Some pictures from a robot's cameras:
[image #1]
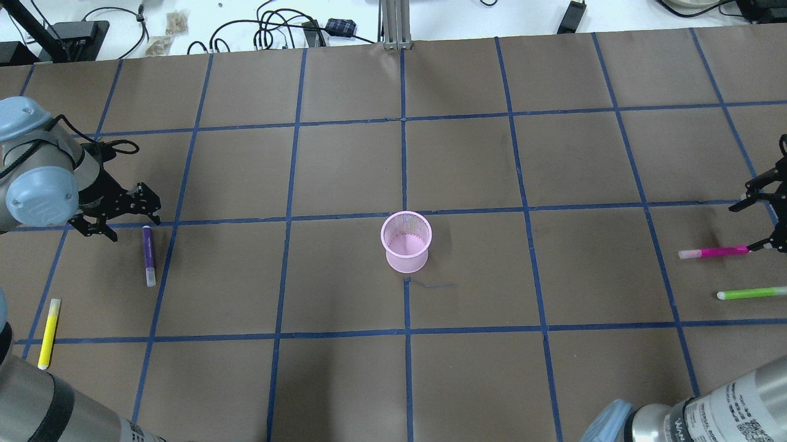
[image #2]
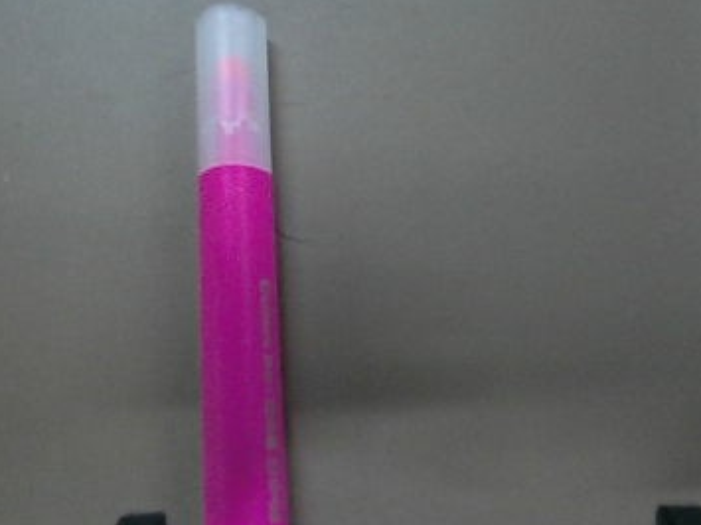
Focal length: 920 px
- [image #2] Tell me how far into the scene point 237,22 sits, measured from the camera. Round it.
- 8in
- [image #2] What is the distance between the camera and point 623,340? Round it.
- 7in
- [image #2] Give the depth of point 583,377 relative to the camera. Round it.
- 7in
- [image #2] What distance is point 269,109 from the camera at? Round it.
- 8in
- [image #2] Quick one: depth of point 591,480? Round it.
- 7in
